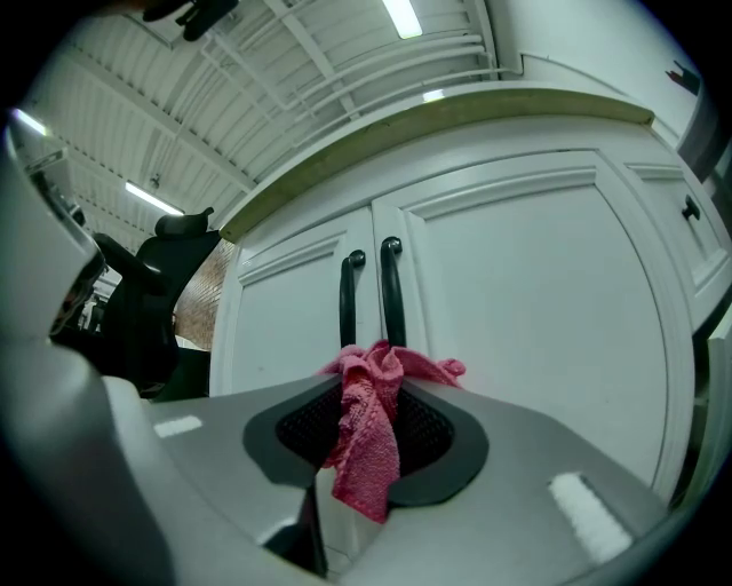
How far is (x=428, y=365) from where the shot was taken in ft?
0.320

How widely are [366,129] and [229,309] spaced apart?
34.7 centimetres

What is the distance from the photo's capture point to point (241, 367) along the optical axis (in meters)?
0.198

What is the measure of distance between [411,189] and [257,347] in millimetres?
257

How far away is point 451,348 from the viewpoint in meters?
0.105

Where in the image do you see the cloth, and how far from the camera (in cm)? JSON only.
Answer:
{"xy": [372, 429], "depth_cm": 7.7}

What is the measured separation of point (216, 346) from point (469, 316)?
0.372 meters

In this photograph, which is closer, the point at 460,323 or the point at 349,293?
the point at 460,323

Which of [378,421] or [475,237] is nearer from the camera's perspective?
[378,421]

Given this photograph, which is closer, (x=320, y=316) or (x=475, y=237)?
(x=475, y=237)

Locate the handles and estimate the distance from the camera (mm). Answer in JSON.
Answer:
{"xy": [392, 291], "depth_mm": 109}

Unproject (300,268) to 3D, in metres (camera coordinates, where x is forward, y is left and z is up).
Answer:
(0.200, 0.082, 0.025)

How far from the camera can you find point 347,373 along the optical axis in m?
0.093

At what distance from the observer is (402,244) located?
14.2cm

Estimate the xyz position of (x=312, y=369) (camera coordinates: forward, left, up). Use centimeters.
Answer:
(14.7, 5.1, -7.3)

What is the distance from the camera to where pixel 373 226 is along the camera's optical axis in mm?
165

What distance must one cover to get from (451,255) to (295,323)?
16.2 centimetres

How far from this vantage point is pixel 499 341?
9.3cm

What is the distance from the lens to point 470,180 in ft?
0.434
